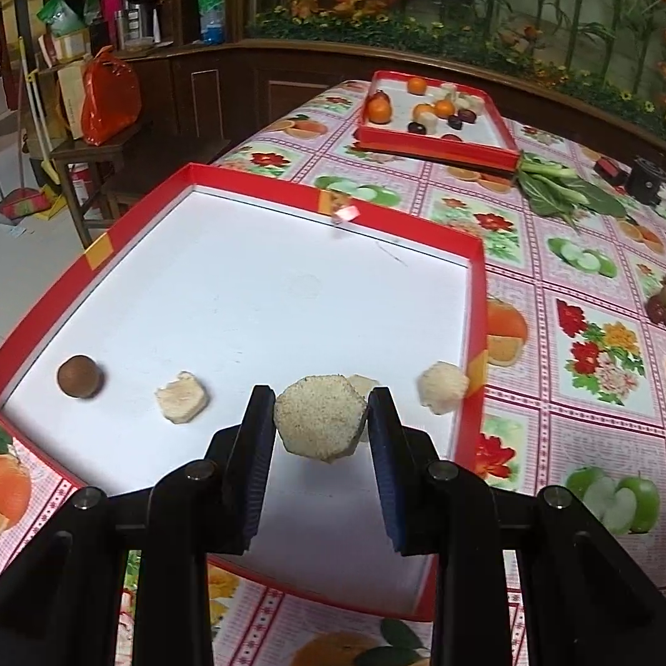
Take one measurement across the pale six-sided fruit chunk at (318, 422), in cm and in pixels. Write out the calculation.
Physical span: about 2.7 cm
Edges: (314, 460), (324, 374)
Apparent span = sqrt((324 - 314)^2 + (460 - 374)^2) = 87 px
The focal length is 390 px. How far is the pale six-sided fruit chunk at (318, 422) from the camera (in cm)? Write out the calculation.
Depth = focal length * physical span / apparent span = 390 * 2.7 / 87 = 12.1 cm
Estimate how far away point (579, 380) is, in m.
0.223
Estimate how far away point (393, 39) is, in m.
1.087
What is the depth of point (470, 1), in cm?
93.3
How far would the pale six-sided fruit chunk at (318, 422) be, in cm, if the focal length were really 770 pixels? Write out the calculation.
Depth = focal length * physical span / apparent span = 770 * 2.7 / 87 = 23.9 cm
